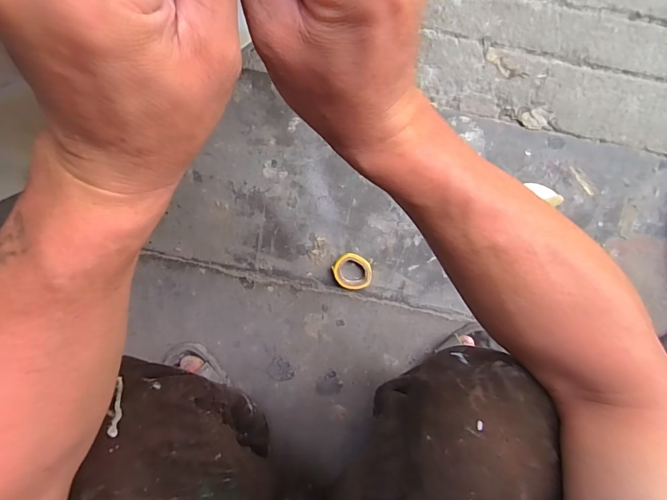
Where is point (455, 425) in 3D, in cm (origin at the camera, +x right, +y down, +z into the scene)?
(7.5, 10.8, 24.6)

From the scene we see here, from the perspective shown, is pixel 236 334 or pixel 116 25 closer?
pixel 116 25

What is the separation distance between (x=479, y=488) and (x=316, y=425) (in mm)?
461

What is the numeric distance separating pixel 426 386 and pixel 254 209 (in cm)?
39.6

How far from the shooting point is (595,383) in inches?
9.22

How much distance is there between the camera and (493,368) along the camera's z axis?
28.0 centimetres

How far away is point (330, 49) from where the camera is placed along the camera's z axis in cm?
15.7

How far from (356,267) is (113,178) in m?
0.46

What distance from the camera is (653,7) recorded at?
530mm

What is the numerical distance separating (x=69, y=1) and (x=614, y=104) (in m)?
0.65

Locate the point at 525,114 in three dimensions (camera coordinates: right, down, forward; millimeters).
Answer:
(268, -189, 557)

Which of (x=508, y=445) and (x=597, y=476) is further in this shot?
(x=508, y=445)

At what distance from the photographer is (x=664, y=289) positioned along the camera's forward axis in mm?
599

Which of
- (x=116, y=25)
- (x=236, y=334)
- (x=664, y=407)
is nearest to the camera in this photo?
(x=116, y=25)

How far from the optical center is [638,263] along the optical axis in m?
0.59

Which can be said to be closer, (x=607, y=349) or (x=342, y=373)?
(x=607, y=349)

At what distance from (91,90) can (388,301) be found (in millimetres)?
523

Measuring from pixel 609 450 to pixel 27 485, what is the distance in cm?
30.0

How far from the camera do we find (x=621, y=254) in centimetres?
58.8

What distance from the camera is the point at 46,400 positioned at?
0.19 meters

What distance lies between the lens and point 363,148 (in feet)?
0.65

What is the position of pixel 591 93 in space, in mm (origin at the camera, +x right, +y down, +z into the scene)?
(354, -214, 548)

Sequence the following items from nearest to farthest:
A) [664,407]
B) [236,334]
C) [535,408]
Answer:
[664,407], [535,408], [236,334]
